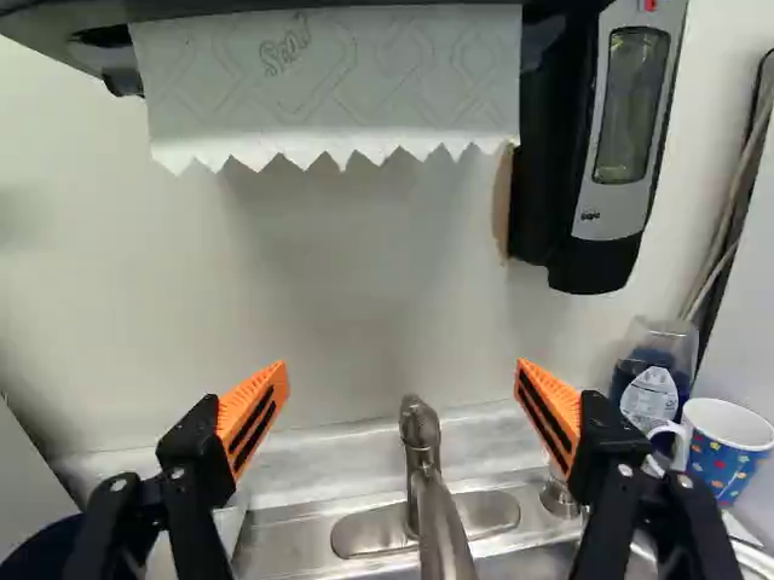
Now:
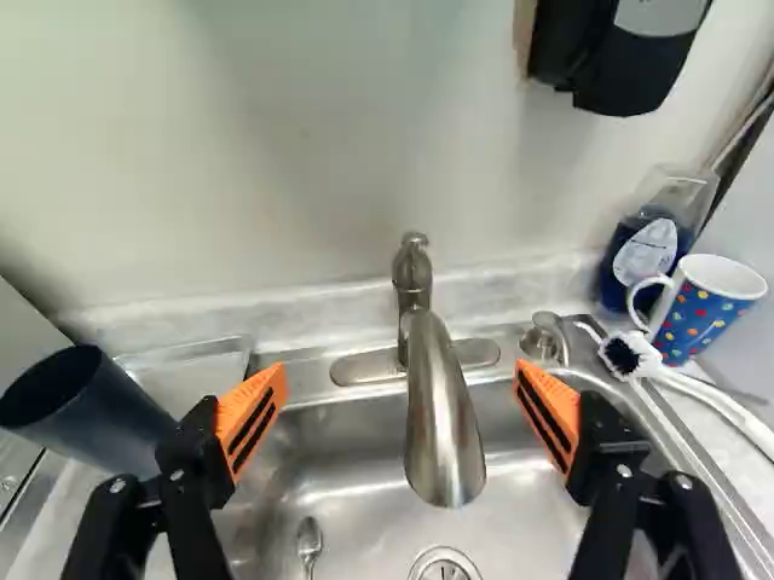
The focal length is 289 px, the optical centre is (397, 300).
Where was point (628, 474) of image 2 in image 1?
on the gripper
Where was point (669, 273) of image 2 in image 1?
[676, 420]
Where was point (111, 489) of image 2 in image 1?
on the gripper
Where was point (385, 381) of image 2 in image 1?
[393, 551]
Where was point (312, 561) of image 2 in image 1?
out of view
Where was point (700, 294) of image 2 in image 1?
[713, 445]
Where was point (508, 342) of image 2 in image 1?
[528, 496]
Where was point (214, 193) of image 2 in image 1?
[239, 349]
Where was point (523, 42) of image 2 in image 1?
[501, 236]
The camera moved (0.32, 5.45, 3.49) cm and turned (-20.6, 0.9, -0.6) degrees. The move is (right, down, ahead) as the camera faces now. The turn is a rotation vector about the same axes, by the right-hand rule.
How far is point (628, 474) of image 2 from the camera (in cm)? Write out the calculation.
Match in image 1: it moves with the camera, so can't triangulate
Depth ≈ 10.1 cm
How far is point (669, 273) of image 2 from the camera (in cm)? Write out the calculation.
Match in image 1: (676, 420)
Lens distortion: small
With the camera's turn undone = (676, 420) rotated by (20.6, -0.9, 0.6) degrees = (646, 312)
Parallax in y = 312 - 273 = 39 px
Pixels from centre = 312 - 300 = 12 px
Depth = (focal length · move down - pixels from centre · move ahead) / parallax = (289 · 5.45 - 12 · 3.49) / 39 = (1575.05 - 41.88) / 39 = 1533.17 / 39 = 39.3 cm
